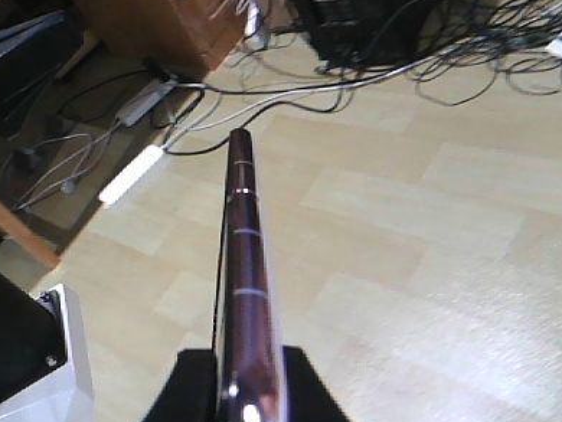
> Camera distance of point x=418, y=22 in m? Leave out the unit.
1.81
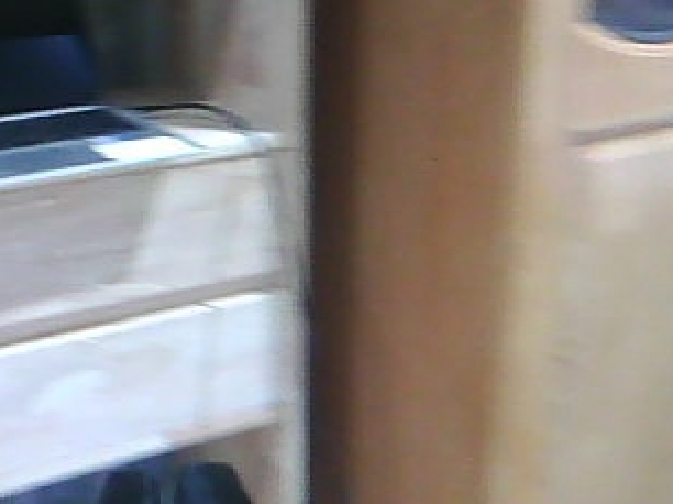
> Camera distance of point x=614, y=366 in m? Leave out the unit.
1.23
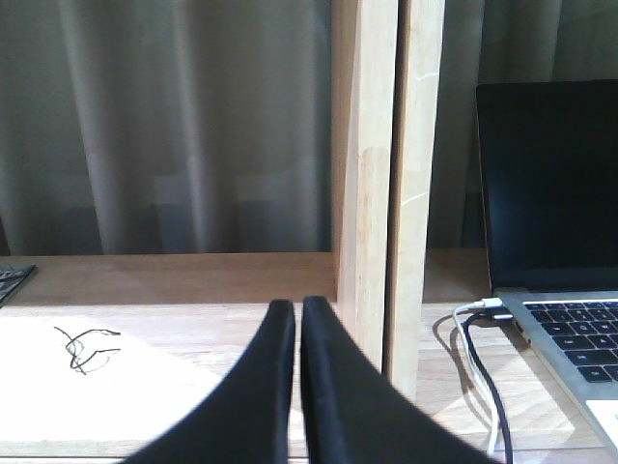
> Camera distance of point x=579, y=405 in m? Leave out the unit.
0.34
